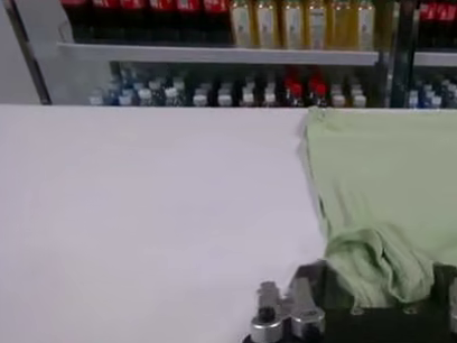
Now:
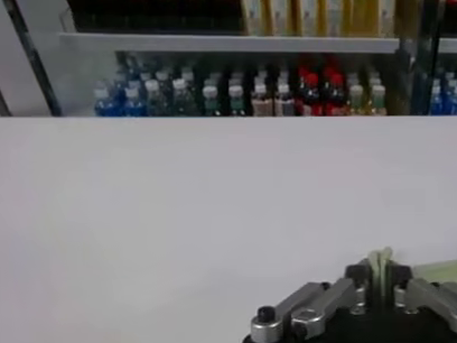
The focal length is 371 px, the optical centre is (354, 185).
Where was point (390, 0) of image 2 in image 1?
[369, 17]
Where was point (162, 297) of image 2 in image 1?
[151, 228]
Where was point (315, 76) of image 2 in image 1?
[300, 87]
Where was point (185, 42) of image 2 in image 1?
[177, 53]
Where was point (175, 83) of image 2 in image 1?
[167, 91]
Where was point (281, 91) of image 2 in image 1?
[268, 100]
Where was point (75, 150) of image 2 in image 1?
[77, 129]
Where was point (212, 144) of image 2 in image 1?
[197, 126]
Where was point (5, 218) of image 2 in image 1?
[19, 175]
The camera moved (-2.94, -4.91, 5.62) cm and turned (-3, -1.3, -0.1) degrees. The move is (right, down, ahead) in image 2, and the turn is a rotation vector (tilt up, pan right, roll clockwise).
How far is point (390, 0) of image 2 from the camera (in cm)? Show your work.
Match in image 1: (369, 17)
Lens distortion: small
Corrected for the turn = (369, 17) rotated by (3, 1.3, 0.1) degrees = (378, -7)
Parallax in x = 378 - 390 = -12 px
Pixels from centre = 378 - 354 = 24 px
Depth = (focal length * move right - pixels from centre * move ahead) / parallax = (371 * (-2.94) - 24 * 5.62) / (-12) = (-1090.74 - 134.88) / (-12) = -1225.62 / (-12) = 102.1 cm
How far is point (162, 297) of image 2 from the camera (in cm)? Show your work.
Match in image 1: (151, 228)
Lens distortion: small
Corrected for the turn = (151, 228) rotated by (3, 1.3, 0.1) degrees = (163, 208)
Parallax in y = 208 - 297 = -89 px
Pixels from centre = 208 - 185 = 23 px
Depth = (focal length * move down - pixels from centre * move ahead) / parallax = (371 * (-4.91) - 23 * 5.62) / (-89) = (-1821.61 - 129.26) / (-89) = -1950.87 / (-89) = 21.9 cm
